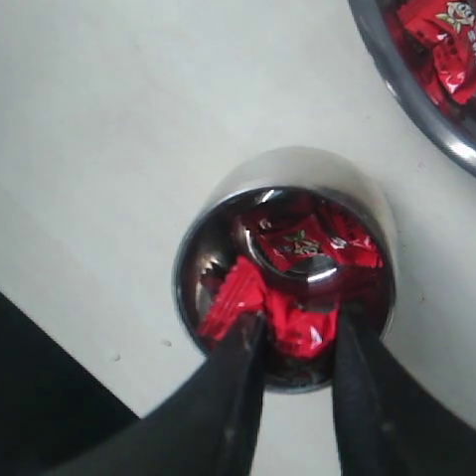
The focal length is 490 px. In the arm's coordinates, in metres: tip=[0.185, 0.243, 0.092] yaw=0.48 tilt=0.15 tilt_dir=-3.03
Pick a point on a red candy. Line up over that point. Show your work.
Red candy: pixel (304, 325)
Going straight down, the gripper lands at: (302, 346)
Error right in the image: about 0.001 m
Error up in the image: about 0.007 m
Image right, in the arm's axes = (cos(yaw), sin(yaw)) = (cos(0.48), sin(0.48)) = (0.887, 0.462)
Image up, in the arm's axes = (-sin(yaw), cos(yaw)) = (-0.462, 0.887)
Move = error right * image right + error up * image up = 0.001 * (0.887, 0.462) + 0.007 * (-0.462, 0.887) = (-0.002, 0.007) m
Target = tip + move = (0.185, 0.243) + (-0.002, 0.007) = (0.183, 0.250) m
Length of the move = sqrt((-0.002)^2 + 0.007^2) = 0.007 m
Lined up already (within 0.02 m)? 0.007 < 0.02, so yes
